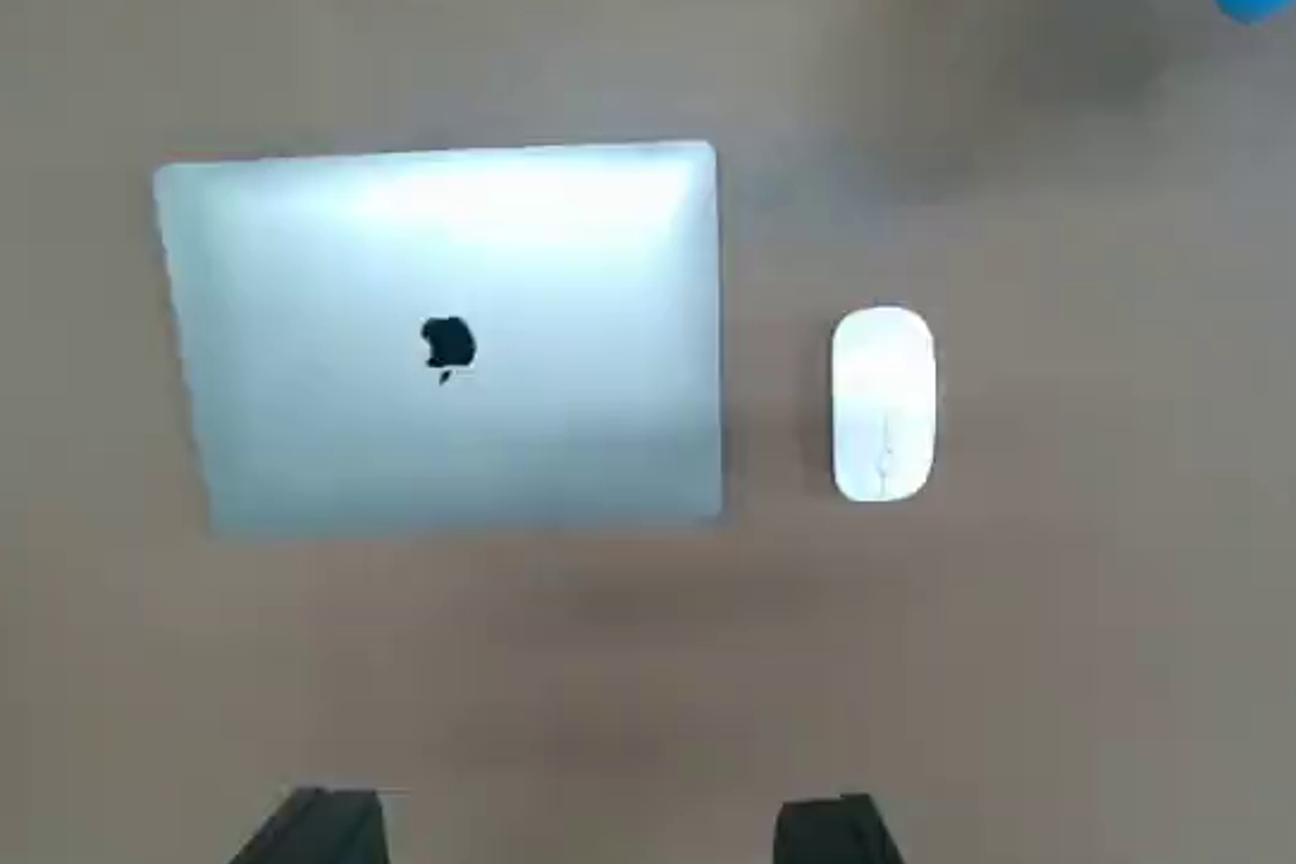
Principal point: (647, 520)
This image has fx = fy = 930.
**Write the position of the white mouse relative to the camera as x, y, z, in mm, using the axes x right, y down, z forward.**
(134, -66, 526)

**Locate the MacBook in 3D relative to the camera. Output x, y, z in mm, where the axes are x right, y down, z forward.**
(-112, -102, 520)

